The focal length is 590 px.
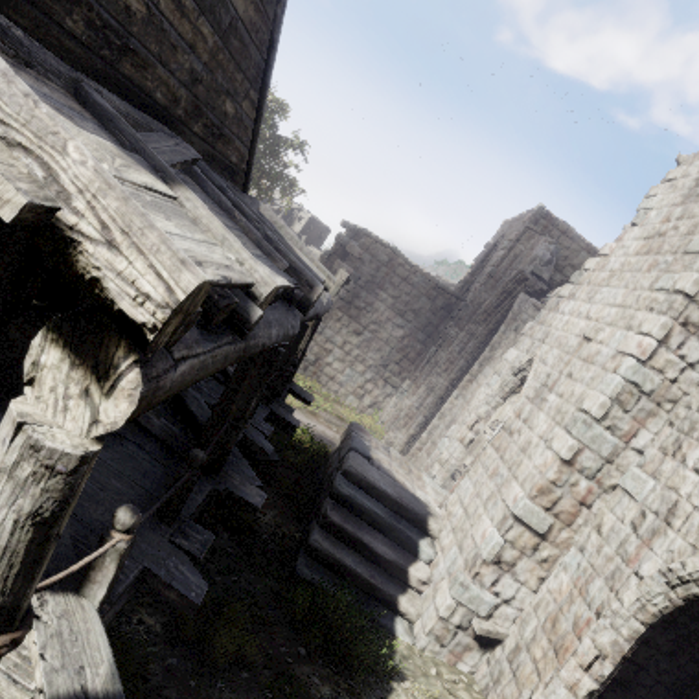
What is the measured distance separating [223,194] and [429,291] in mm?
17197

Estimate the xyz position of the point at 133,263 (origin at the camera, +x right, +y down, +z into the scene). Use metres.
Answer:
(-0.93, -0.38, 2.62)

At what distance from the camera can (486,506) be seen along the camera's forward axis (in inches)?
428

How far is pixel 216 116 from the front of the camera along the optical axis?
8.06 metres

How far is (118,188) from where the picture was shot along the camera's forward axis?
108 inches

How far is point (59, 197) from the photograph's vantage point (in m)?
2.59

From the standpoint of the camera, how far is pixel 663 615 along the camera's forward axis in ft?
24.8

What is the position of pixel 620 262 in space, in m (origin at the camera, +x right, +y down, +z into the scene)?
(5.90, -1.91, 12.29)

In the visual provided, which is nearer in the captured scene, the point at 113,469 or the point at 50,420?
the point at 50,420

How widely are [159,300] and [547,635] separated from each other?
344 inches

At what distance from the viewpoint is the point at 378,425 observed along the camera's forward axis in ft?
75.0

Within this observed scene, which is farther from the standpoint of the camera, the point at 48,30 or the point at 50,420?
the point at 48,30

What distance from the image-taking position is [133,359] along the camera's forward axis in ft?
9.28

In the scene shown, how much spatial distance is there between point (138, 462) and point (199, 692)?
7.78 feet

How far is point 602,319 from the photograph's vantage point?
37.2 feet

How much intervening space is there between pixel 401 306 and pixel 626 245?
11.8m

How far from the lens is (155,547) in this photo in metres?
5.60

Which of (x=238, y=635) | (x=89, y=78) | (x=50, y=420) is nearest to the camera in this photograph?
(x=50, y=420)

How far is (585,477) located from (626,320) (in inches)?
117

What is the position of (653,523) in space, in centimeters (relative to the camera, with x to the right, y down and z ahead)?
(442, 250, 834)

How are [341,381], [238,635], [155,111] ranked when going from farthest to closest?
1. [341,381]
2. [238,635]
3. [155,111]

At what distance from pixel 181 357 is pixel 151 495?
11.1ft

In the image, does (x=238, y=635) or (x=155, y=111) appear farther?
(x=238, y=635)
